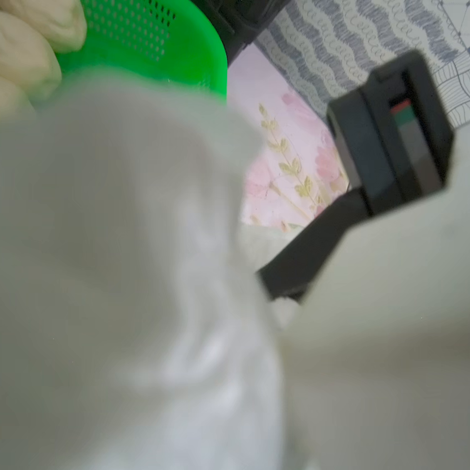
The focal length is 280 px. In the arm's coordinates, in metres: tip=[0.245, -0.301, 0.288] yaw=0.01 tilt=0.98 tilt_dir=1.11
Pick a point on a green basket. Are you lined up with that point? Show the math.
Green basket: at (157, 38)
Spot straight below the gripper: (136, 371)
Offset right in the image ≈ -0.044 m (as if seen from straight overhead; perspective puts the point's pixel right of the landing spot)
Offset up in the image ≈ 0.388 m
Image right, in the arm's axes = (cos(yaw), sin(yaw)) = (cos(0.01), sin(0.01)) = (1.000, 0.010)
Image up, in the arm's axes = (-sin(yaw), cos(yaw)) = (-0.010, 1.000)
Move = offset right × image right + offset up × image up = -0.044 × (1.000, 0.010) + 0.388 × (-0.010, 1.000) = (-0.048, 0.388) m
Goal = tip + move = (0.245, -0.301) + (-0.048, 0.388) = (0.197, 0.087) m
Length of the move = √((-0.048)² + 0.388²) = 0.391 m
Lined up (within 0.02 m)? 0.391 ≥ 0.02, so no
